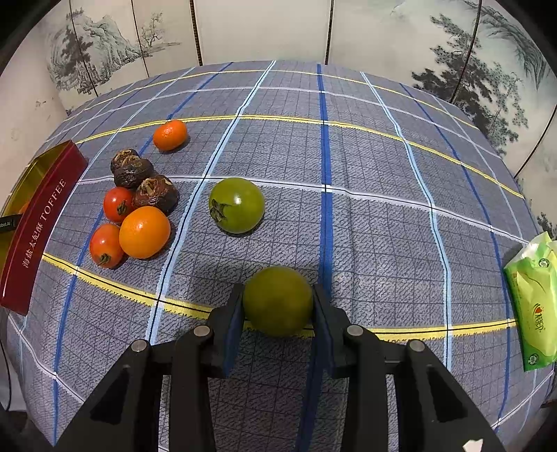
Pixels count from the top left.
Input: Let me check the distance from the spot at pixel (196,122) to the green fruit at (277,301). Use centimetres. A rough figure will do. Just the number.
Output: 24
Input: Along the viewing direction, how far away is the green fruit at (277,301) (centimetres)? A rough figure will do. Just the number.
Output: 9
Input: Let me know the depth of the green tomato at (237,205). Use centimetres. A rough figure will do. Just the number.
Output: 12
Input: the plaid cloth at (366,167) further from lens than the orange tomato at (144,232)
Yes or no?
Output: yes
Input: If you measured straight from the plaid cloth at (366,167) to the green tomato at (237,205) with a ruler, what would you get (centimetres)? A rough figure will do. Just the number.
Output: 13
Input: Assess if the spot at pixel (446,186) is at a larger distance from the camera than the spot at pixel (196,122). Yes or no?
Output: no
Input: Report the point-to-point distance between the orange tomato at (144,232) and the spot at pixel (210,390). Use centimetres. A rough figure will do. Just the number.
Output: 11
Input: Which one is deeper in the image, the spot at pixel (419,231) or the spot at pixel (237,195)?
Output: spot at pixel (419,231)
